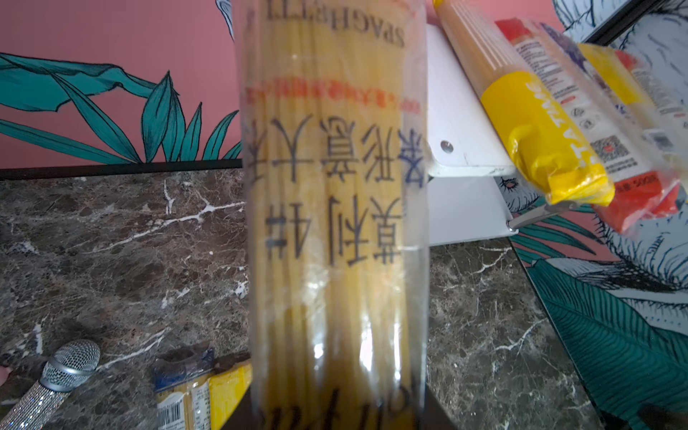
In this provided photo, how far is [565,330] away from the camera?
64.2 centimetres

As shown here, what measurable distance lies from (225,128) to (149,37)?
17.7 centimetres

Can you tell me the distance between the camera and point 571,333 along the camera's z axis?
63.2 centimetres

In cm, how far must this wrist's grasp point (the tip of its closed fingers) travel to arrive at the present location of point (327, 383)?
4.3

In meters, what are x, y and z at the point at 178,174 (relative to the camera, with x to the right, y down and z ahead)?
(-0.320, -0.063, 0.488)

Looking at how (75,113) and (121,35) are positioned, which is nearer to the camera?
(121,35)

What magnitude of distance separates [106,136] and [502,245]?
3.038 feet

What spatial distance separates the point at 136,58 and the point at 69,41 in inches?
2.56

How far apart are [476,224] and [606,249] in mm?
288

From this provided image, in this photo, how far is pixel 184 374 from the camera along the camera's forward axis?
342 mm

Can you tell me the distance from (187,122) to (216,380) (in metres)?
0.409

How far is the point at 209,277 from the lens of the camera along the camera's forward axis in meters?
0.430

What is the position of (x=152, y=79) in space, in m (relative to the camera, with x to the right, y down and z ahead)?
(-0.280, -0.183, 0.366)

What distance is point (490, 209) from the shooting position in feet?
2.031

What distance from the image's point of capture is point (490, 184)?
2.160 feet

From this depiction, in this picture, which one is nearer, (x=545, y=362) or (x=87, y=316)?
(x=87, y=316)

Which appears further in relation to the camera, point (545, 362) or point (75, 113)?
point (545, 362)

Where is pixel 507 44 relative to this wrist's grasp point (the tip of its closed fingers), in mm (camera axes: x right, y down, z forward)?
(189, -219, 172)

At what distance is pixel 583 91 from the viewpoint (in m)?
0.260

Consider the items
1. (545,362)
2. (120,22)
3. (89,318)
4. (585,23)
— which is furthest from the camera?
(545,362)

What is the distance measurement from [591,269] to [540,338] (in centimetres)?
19.9

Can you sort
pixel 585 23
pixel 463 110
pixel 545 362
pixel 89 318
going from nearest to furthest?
pixel 463 110, pixel 89 318, pixel 585 23, pixel 545 362

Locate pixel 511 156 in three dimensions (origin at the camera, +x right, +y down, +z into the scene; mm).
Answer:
(172, -47, 238)

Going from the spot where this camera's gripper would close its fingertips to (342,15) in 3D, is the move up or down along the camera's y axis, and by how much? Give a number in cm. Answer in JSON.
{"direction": "up", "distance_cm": 9.4}

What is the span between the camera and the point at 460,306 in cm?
55.1

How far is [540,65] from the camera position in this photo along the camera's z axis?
0.285 m

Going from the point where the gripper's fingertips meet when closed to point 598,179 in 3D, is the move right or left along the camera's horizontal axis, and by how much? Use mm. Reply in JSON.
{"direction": "right", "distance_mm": 212}
